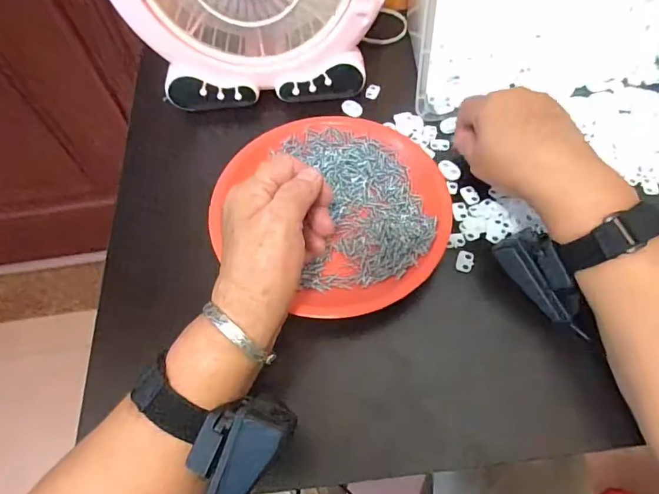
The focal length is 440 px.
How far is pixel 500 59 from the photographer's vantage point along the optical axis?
1.463 ft

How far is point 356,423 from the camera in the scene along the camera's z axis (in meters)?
0.316

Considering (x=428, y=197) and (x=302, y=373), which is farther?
(x=428, y=197)

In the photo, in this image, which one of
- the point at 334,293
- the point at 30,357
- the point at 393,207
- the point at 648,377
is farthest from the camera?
the point at 30,357

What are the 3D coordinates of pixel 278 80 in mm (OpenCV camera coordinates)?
(-51, -166, 437)

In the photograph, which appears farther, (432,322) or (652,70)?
(652,70)

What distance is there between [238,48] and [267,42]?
32 mm

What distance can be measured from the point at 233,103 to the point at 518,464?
18.07 inches

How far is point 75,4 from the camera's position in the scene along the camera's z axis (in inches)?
19.00

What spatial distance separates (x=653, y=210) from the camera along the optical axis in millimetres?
388

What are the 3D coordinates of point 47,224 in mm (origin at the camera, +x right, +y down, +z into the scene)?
(-1016, -79, 1581)

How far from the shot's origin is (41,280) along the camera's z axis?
4.157 ft

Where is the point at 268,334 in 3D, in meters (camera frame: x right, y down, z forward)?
(-0.037, 0.053, 0.263)

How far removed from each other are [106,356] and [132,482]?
133 millimetres

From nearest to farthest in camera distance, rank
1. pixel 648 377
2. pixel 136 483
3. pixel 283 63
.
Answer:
pixel 136 483 < pixel 648 377 < pixel 283 63

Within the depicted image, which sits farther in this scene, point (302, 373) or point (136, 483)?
point (302, 373)

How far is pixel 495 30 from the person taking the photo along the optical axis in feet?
1.478

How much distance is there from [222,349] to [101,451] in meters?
0.082

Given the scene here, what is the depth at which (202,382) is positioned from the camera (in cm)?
24.5

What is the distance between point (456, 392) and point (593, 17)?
39.4 centimetres

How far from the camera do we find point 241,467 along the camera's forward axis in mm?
233

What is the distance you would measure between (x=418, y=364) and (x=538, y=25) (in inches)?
14.27

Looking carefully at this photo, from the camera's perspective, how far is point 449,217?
0.353 metres
